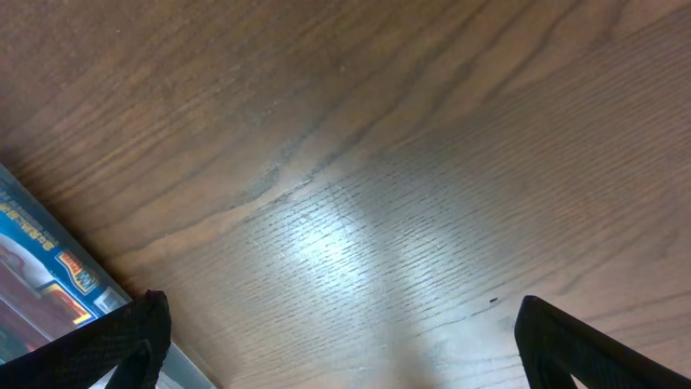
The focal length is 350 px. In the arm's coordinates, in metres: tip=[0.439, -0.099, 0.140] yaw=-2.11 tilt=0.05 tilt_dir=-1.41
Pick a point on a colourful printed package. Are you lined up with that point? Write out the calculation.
Colourful printed package: at (58, 291)
Spot straight below the gripper: (335, 158)
Error right in the picture: about -0.195 m
Error up in the picture: about -0.090 m
Picture right, in the arm's axes = (cos(yaw), sin(yaw)) = (cos(-2.11), sin(-2.11)) = (-0.513, -0.858)
Picture up, in the arm's axes = (-sin(yaw), cos(yaw)) = (0.858, -0.513)
Move = error right * picture right + error up * picture up = -0.195 * (-0.513, -0.858) + (-0.090) * (0.858, -0.513) = (0.023, 0.213) m
Goal = tip + move = (0.439, -0.099) + (0.023, 0.213) = (0.462, 0.114) m
Distance to move = sqrt(0.023^2 + 0.213^2) = 0.214 m
Lined up (within 0.02 m)? 0.214 >= 0.02, so no
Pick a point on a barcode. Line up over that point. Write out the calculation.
Barcode: at (109, 302)
Spot straight below the gripper: (335, 158)
Error right in the picture: about -0.170 m
Error up in the picture: about -0.107 m
Picture right, in the arm's axes = (cos(yaw), sin(yaw)) = (cos(-2.11), sin(-2.11)) = (-0.513, -0.858)
Picture up, in the arm's axes = (-sin(yaw), cos(yaw)) = (0.858, -0.513)
Move = error right * picture right + error up * picture up = -0.170 * (-0.513, -0.858) + (-0.107) * (0.858, -0.513) = (-0.005, 0.201) m
Goal = tip + move = (0.439, -0.099) + (-0.005, 0.201) = (0.434, 0.102) m
Distance to move = sqrt((-0.005)^2 + 0.201^2) = 0.201 m
Lined up to begin with (within 0.02 m)? 0.201 >= 0.02, so no
